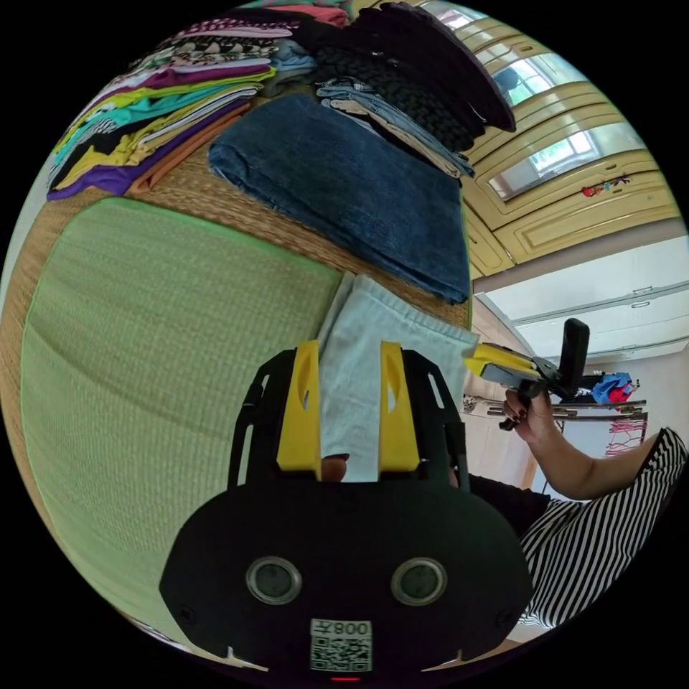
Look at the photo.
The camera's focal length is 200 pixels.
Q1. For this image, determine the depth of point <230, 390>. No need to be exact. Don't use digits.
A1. sixteen centimetres

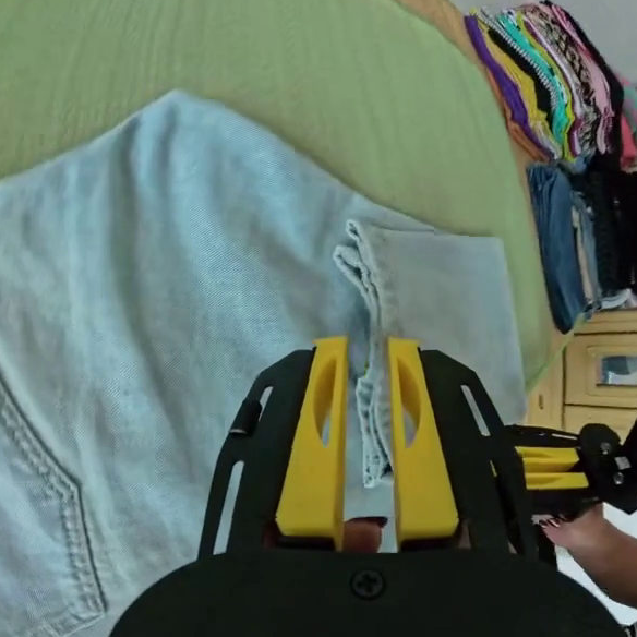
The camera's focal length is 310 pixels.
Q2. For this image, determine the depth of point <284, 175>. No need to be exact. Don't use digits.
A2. nineteen centimetres

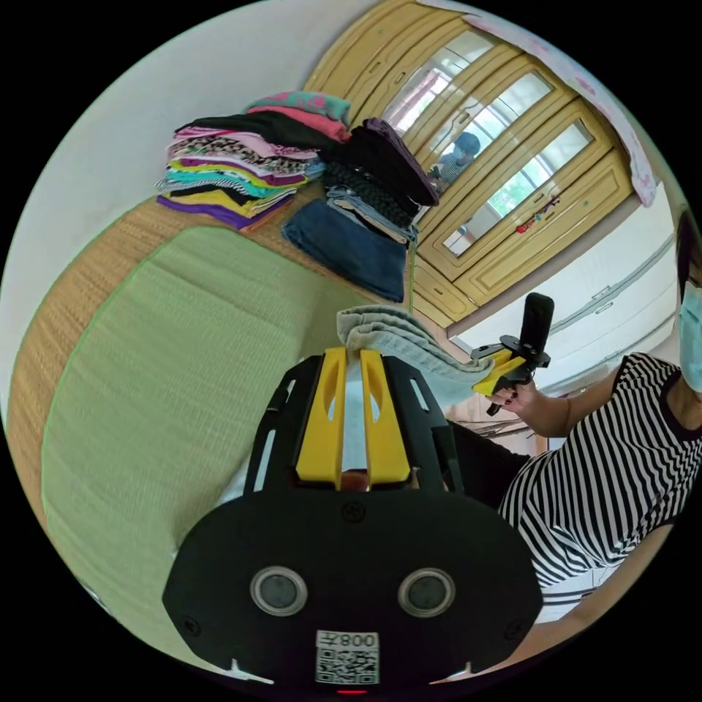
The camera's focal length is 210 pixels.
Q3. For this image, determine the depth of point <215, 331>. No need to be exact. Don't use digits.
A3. thirty-three centimetres

